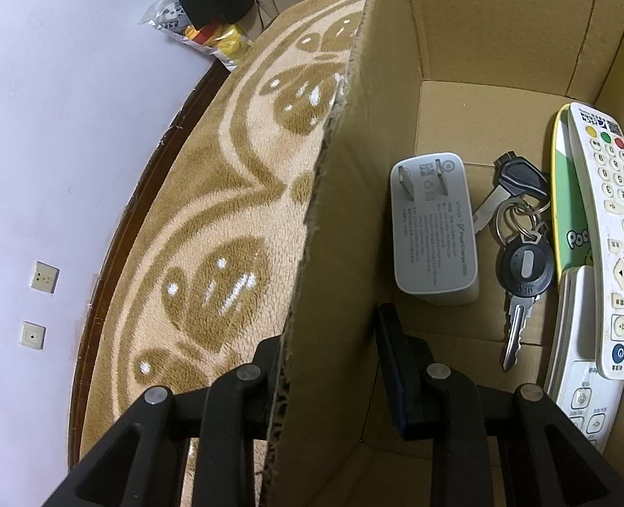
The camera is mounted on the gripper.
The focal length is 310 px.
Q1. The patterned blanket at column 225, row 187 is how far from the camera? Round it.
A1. That's 26 cm.

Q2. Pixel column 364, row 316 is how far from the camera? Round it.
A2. That's 11 cm.

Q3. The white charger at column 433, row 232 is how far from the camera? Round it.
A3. That's 10 cm.

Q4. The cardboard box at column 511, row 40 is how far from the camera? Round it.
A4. That's 12 cm.

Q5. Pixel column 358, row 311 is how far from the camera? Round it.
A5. That's 10 cm.

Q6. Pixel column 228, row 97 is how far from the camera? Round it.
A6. That's 31 cm.

